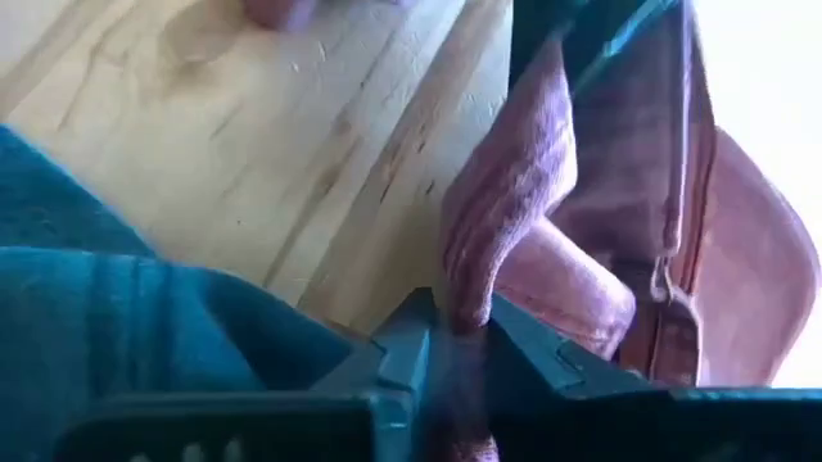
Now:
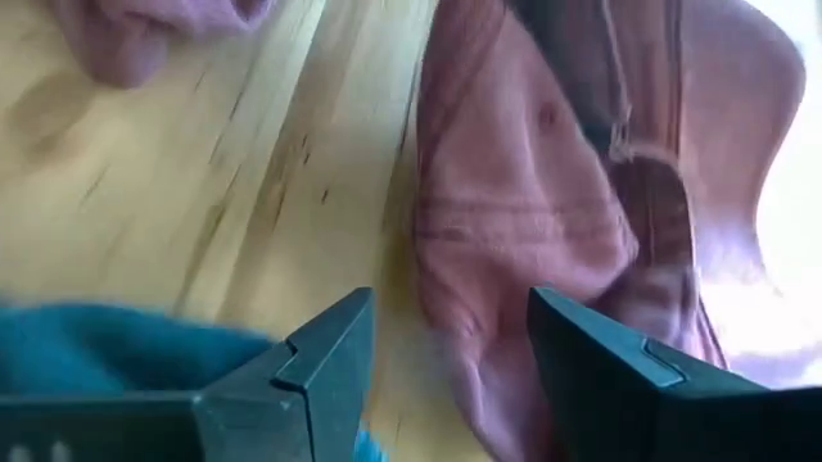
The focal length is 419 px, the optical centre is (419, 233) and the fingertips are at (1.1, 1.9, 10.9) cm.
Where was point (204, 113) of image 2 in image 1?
[338, 74]
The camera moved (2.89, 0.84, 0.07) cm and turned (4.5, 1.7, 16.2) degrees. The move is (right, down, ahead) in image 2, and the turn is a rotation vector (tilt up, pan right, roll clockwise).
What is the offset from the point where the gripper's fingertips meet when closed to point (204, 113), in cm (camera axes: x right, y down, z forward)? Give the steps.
Same point in image 1: (338, 74)
Lens distortion: small
With the camera's turn undone = (338, 74) rotated by (-4.5, -1.7, -16.2) degrees = (291, 139)
Disparity in x = 291 - 204 = 87 px
Pixels from centre = 291 - 419 = -128 px
Depth = (focal length × move right - pixels from centre × move ahead) / disparity = (419 × 2.89 - (-128) × 0.07) / 87 = (1210.91 - (-8.96)) / 87 = 1219.87 / 87 = 14.0 cm
Right of the camera = (x - centre x) × depth / focal length = (204 - 419) × 14.0 / 419 = -7.2 cm
Down from the camera = (y - centre y) × depth / focal length = (113 - 233) × 14.0 / 419 = -4.0 cm
Offset = (right, down, depth) - fingertips = (-7.2, -4.0, 14.0) - (1.1, 1.9, 10.9) = (-8.3, -5.9, 3.1) cm
Would closing now pinch that exact spot? no
